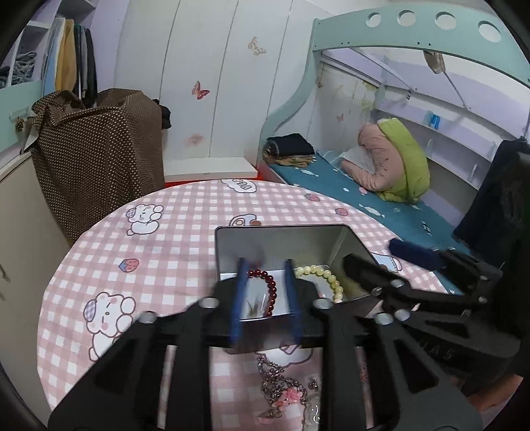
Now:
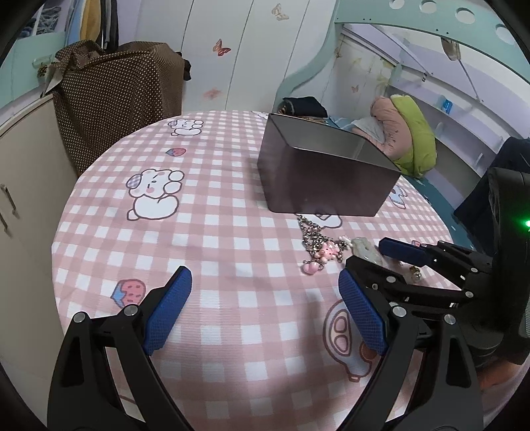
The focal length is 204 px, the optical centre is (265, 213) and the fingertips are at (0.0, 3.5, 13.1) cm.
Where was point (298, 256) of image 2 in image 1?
[255, 405]
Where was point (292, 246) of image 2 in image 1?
[248, 396]
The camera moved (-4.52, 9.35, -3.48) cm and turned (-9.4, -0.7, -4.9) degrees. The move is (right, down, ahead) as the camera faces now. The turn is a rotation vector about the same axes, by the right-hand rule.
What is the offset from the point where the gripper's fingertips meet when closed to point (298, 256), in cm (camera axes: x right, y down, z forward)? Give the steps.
Match in image 1: (255, 405)
Lens distortion: too large to triangulate
Depth ≈ 16.0 cm
Right of the camera = (x - centre x) × depth / focal length = (298 - 265) × 16.0 / 204 = 2.6 cm
Down from the camera = (y - centre y) × depth / focal length = (256 - 213) × 16.0 / 204 = 3.4 cm
Offset = (right, down, depth) - fingertips = (2.6, 3.4, 16.0) - (0.0, 3.5, 13.1) = (2.6, -0.1, 2.9) cm
Between the fingers? no
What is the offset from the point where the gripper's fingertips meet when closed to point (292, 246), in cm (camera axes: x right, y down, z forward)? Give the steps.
Match in image 1: (248, 396)
Lens distortion: too large to triangulate
Depth ≈ 16.7 cm
Right of the camera = (x - centre x) × depth / focal length = (292 - 265) × 16.7 / 204 = 2.2 cm
Down from the camera = (y - centre y) × depth / focal length = (246 - 213) × 16.7 / 204 = 2.7 cm
Offset = (right, down, depth) - fingertips = (2.2, 2.7, 16.7) - (0.0, 3.5, 13.1) = (2.2, -0.8, 3.6) cm
Between the fingers? no
